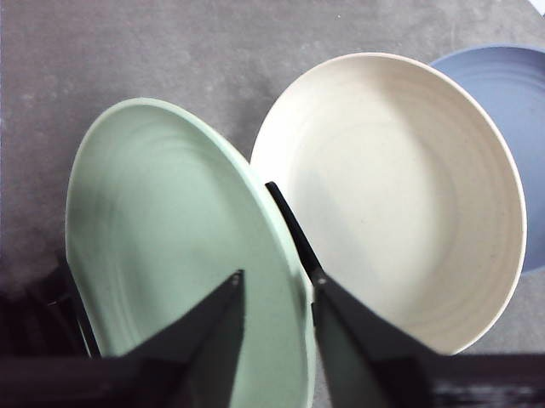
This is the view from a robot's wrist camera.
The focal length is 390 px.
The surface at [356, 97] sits 26.5 cm from the camera.
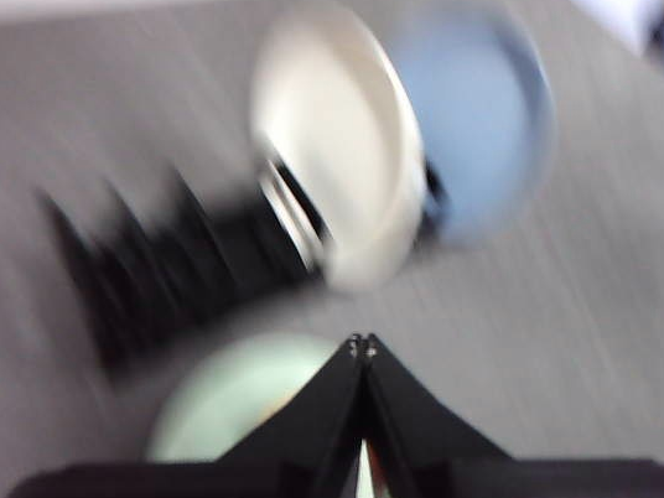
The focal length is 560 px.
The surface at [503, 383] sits 50.4 cm from the camera.
